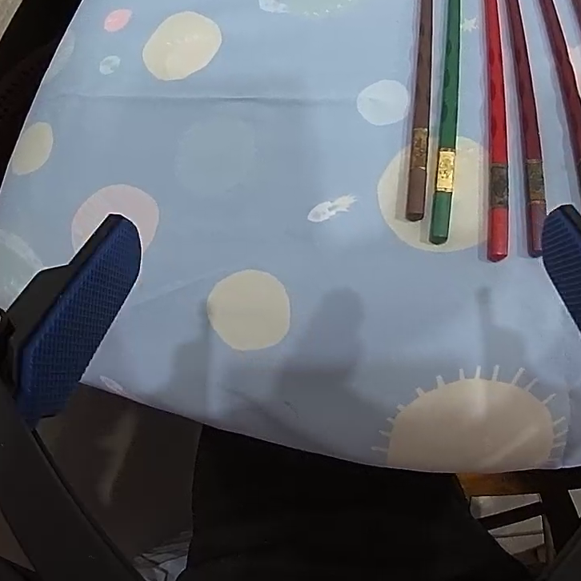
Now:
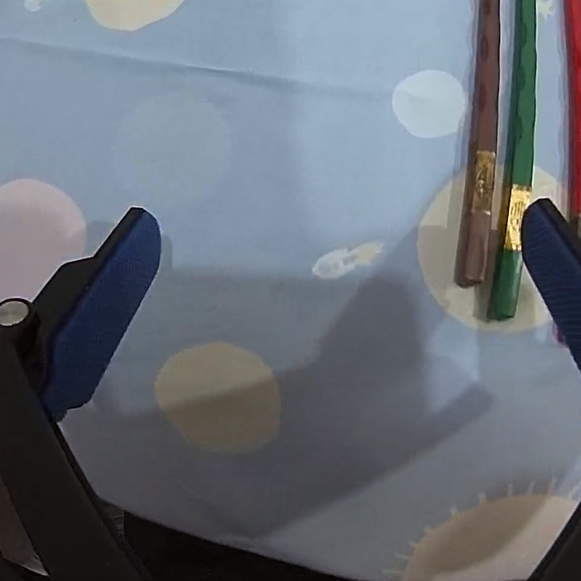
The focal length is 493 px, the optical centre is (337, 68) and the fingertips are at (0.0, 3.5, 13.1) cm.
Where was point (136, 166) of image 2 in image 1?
[190, 167]
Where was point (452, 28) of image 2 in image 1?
[399, 49]
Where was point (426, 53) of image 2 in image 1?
[381, 69]
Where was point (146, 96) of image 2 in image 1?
[194, 121]
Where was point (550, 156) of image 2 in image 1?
[472, 128]
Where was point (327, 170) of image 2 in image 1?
[316, 153]
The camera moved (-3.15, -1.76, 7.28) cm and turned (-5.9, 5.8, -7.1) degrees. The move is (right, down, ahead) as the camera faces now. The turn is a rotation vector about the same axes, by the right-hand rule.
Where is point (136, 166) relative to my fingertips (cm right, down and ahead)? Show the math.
In image 1: (190, 167)
Lens distortion: large, but it has little effect on this depth
Corrected for the turn = (190, 167) rotated by (5.9, -5.8, 7.1) degrees = (128, 95)
Shift in y = 95 - 166 = -71 px
Pixels from centre = 95 - 68 = 27 px
Depth = (focal length * move down - pixels from centre * move ahead) / shift = (493 * (-1.76) - 27 * 7.28) / (-71) = (-867.68 - 196.56) / (-71) = -1064.24 / (-71) = 15.0 cm
Right of the camera ~ -6.5 cm
Down from the camera ~ 3.2 cm
From the fingertips = (right, down, depth) - fingertips = (-6.5, 3.2, 15.0) - (0.0, 3.5, 13.1) = (-6.5, -0.3, 1.9) cm
Between the fingers? no
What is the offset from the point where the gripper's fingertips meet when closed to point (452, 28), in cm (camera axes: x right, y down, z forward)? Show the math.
In image 1: (399, 49)
Lens distortion: small
Corrected for the turn = (399, 49) rotated by (5.9, -5.8, 7.1) degrees = (354, 3)
Shift in x = 354 - 452 = -98 px
Pixels from centre = 354 - 337 = 17 px
Depth = (focal length * move right - pixels from centre * move ahead) / shift = (493 * (-3.15) - 17 * 7.28) / (-98) = (-1552.95 - 123.76) / (-98) = -1676.71 / (-98) = 17.1 cm
Right of the camera = (x - centre x) * depth / focal length = (452 - 337) * 17.1 / 493 = 4.0 cm
Down from the camera = (y - centre y) * depth / focal length = (28 - 68) * 17.1 / 493 = -1.4 cm
From the fingertips = (right, down, depth) - fingertips = (4.0, -1.4, 17.1) - (0.0, 3.5, 13.1) = (4.0, -4.9, 4.0) cm
Between the fingers? no
